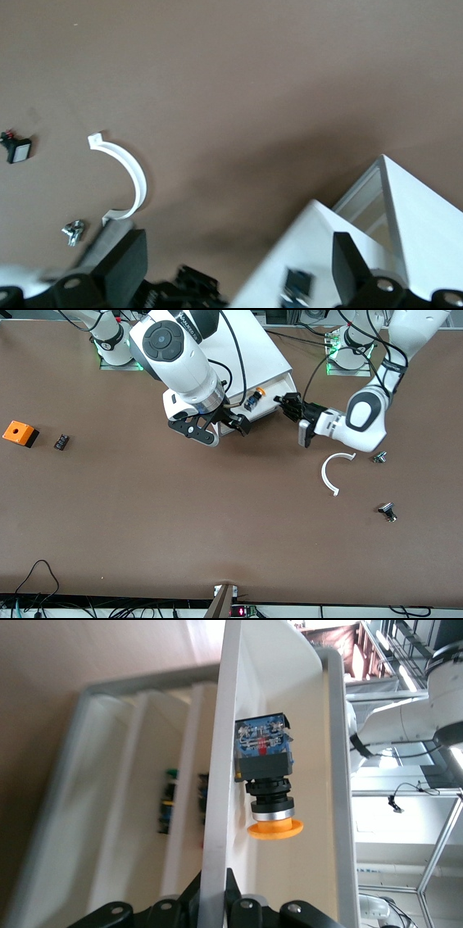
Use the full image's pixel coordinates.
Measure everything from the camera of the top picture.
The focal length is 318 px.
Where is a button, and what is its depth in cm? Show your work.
Position in the image: (294, 290)
Opposite edges: (281, 294), (309, 297)
Size in pixels = √((309 − 281)² + (297 − 294)²) = 28 px
True size ≈ 2.6 cm
Distance from the camera = focal length × true size ÷ size in pixels = 318 × 2.6 ÷ 28 = 29.5 cm
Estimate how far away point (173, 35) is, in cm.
50.4
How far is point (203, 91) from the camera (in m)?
0.52
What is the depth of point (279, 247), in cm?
34.3
